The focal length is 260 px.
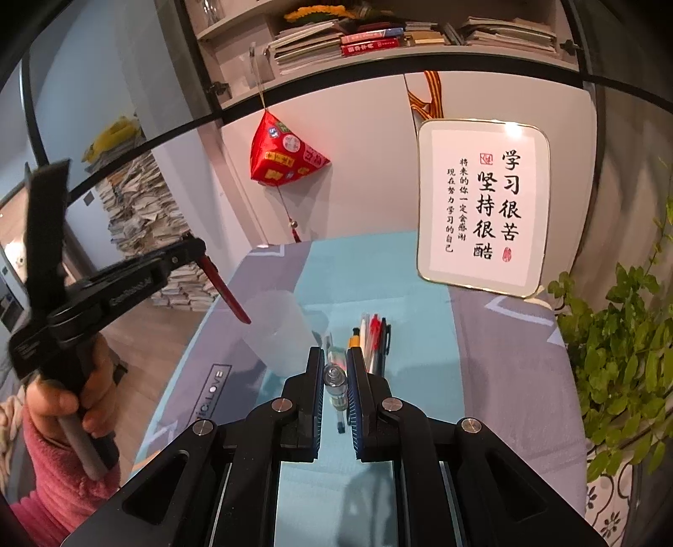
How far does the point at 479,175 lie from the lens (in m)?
0.29

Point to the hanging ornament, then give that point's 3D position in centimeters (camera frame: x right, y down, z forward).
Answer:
(283,157), at (-11.5, -29.3, 52.6)

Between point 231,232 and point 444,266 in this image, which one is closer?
point 444,266

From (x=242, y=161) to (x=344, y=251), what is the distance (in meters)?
0.45

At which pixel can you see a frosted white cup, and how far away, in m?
(279,333), 0.261 m

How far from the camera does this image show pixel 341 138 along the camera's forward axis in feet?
1.87

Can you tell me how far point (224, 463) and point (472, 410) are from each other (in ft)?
0.85

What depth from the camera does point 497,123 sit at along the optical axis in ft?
0.81

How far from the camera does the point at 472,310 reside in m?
0.32

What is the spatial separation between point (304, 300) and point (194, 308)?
1247 mm

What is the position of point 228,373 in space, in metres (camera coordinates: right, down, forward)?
(-0.159, 0.128, 0.350)

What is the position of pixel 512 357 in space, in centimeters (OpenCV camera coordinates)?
(21.5, 8.4, 25.2)

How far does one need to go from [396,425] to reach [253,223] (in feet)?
2.73

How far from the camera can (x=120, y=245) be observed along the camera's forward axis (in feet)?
3.84

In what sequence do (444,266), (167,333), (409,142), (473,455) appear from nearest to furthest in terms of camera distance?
(473,455), (444,266), (409,142), (167,333)

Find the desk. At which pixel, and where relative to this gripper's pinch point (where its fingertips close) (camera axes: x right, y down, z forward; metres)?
(370, 269), offset (0.061, -0.068, 0.310)

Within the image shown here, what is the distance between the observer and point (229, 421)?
287mm

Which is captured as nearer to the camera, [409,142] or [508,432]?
[508,432]

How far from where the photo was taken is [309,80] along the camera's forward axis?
0.49m

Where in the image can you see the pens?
(374, 341)

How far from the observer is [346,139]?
57.0 centimetres
